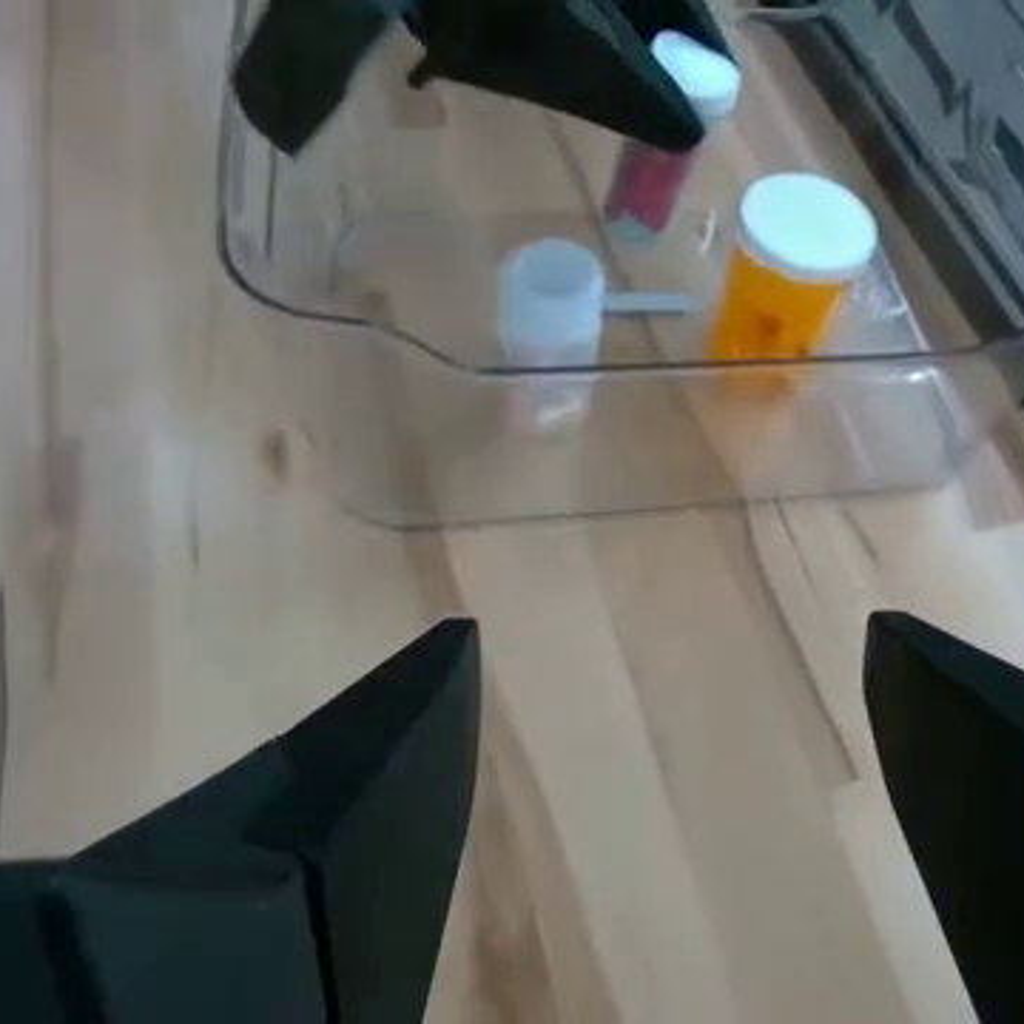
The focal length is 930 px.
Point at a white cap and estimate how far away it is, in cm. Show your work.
Location: (803, 217)
Endpoints: (740, 227), (874, 227)
Apparent size = 874 − 740 = 134 px
Real size ≈ 4.4 cm
Depth = focal length × real size / apparent size = 930 × 4.4 / 134 = 30.5 cm
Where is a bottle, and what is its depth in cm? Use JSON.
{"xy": [652, 169], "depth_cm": 27.7}
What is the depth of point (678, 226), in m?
0.391
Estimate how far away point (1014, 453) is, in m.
0.345
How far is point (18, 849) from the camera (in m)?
0.237
